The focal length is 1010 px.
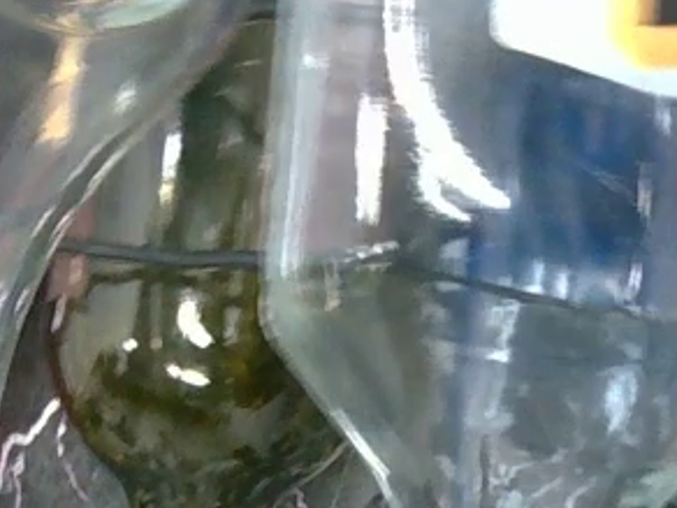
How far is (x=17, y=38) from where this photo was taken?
0.13 meters

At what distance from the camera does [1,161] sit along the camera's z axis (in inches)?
5.31

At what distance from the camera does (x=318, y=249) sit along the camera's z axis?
0.11 metres

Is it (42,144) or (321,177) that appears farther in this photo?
(42,144)

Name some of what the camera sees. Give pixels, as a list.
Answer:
- clear glass wine bottle (569, 342)

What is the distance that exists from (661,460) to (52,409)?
23.4cm

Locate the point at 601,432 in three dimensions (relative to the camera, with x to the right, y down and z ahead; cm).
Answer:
(2.9, 1.9, 10.5)

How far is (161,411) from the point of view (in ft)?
0.74

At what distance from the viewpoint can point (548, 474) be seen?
0.11 meters

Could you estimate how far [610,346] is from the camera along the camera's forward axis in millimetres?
103

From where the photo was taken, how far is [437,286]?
107mm

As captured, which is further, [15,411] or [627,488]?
[15,411]

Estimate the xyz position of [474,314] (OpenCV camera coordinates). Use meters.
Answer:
(0.014, 0.006, 0.106)

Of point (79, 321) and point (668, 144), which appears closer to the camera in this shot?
point (668, 144)

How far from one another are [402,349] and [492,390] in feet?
0.04

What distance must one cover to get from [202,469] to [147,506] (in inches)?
0.64

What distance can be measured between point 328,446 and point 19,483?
0.384ft

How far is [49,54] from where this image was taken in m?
0.13
